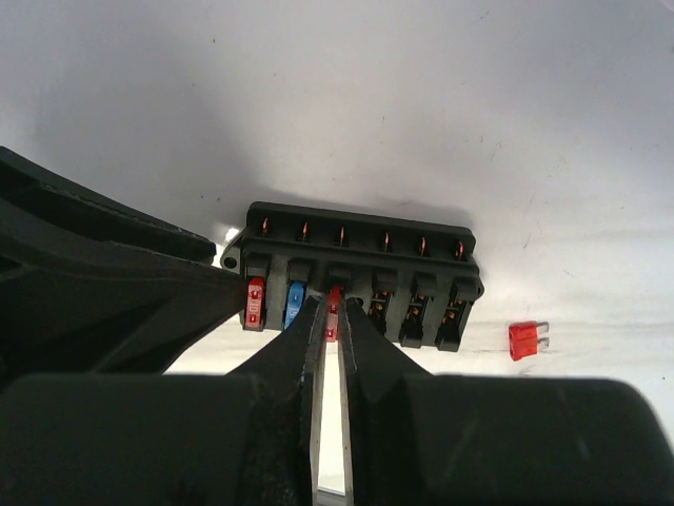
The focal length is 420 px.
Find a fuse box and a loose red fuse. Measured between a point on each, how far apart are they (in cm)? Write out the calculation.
Fuse box: at (358, 276), depth ≈ 14.7 cm
Loose red fuse: at (527, 338), depth ≈ 19.5 cm
Gap in the image plane ≈ 8.8 cm
Depth gap = 19.5 - 14.7 = 4.8 cm
Total distance = √(gap in the image plane² + depth gap²) = √(8.8² + 4.8²) = 10.0 cm
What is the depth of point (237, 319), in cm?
18.8
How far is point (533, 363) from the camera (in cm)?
20.7
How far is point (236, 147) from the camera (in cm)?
14.9
